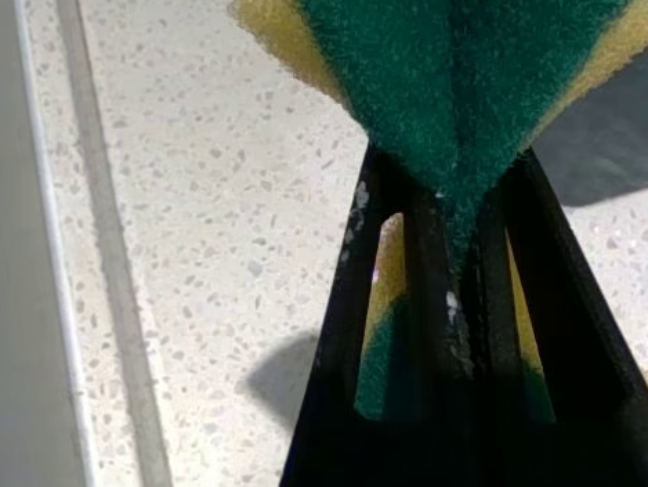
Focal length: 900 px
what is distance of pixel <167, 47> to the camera 37.7 centimetres
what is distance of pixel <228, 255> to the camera 33.7 centimetres
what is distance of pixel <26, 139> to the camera 30.7 centimetres
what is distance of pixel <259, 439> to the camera 31.0 centimetres
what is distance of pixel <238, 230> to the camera 34.1 centimetres
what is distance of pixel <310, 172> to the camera 34.9 centimetres
